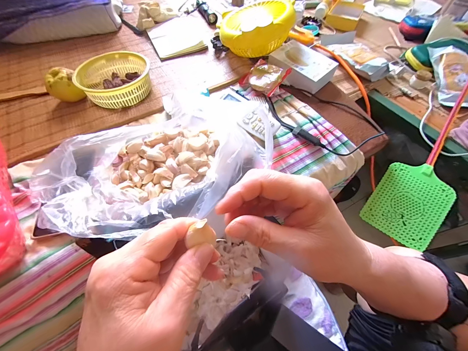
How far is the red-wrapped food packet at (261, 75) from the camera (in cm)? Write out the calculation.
Endpoints: (238, 82), (291, 68)
Actual span ≈ 12.6 cm
Span in pixels = sqrt((291 - 238)^2 + (82 - 68)^2) = 55 px
Focal length ≈ 210 px
Distance = focal length * actual span / span in pixels = 210 * 12.6 / 55 = 48.1 cm
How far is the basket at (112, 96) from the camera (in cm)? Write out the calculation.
Endpoints: (72, 80), (151, 81)
Actual span ≈ 17.9 cm
Span in pixels = sqrt((151 - 72)^2 + (81 - 80)^2) = 79 px
Distance = focal length * actual span / span in pixels = 210 * 17.9 / 79 = 47.6 cm
